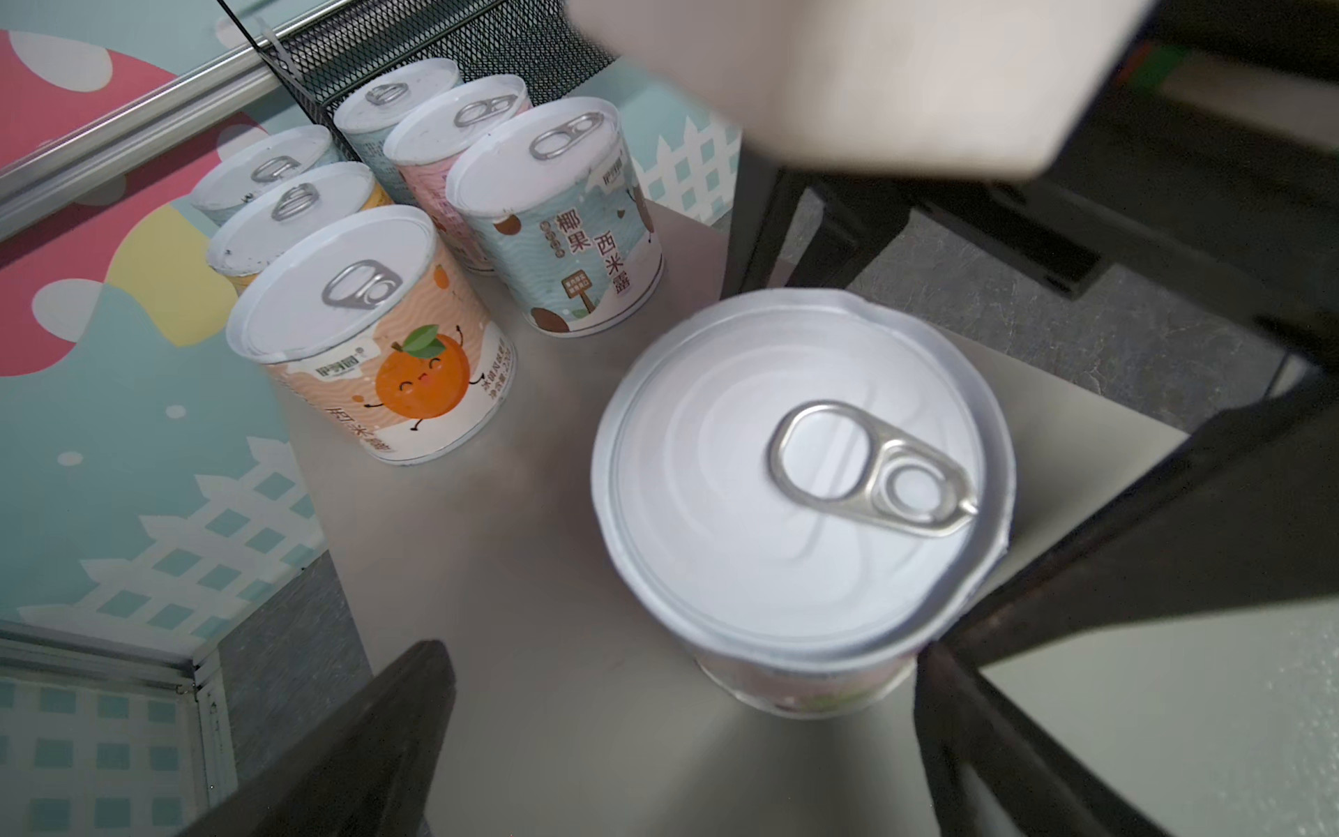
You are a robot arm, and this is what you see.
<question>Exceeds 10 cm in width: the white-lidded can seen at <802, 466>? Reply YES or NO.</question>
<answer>NO.</answer>
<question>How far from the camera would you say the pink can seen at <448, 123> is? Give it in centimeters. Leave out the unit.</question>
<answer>23</answer>
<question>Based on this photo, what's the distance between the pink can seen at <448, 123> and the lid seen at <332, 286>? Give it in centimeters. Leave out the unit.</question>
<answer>11</answer>
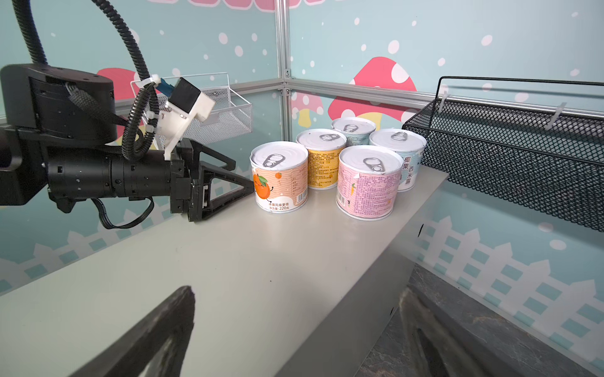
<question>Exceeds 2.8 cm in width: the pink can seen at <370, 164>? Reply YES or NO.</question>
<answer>YES.</answer>
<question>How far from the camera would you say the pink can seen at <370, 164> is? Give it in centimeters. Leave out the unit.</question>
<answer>25</answer>
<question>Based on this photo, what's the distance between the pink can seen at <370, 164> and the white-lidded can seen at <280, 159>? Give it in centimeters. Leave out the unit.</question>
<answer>11</answer>
